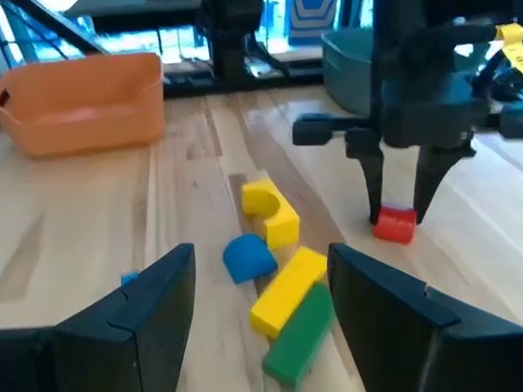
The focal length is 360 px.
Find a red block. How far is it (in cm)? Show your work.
Pixel: (396, 224)
Opposite edges: (391, 241), (399, 207)
Size in pixels = sqrt((399 - 391)**2 + (241 - 207)**2) = 35 px
True size ~ 3.0 cm
Distance from the camera = focal length * true size / size in pixels = 360 * 3.0 / 35 = 30.9 cm
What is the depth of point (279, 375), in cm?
21.3
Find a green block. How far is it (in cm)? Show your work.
Pixel: (292, 354)
Opposite edges: (286, 324), (320, 345)
Size in pixels = sqrt((320 - 286)**2 + (345 - 324)**2) = 40 px
True size ~ 2.5 cm
Distance from the camera = focal length * true size / size in pixels = 360 * 2.5 / 40 = 22.5 cm
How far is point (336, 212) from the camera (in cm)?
34.0
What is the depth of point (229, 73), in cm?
56.2
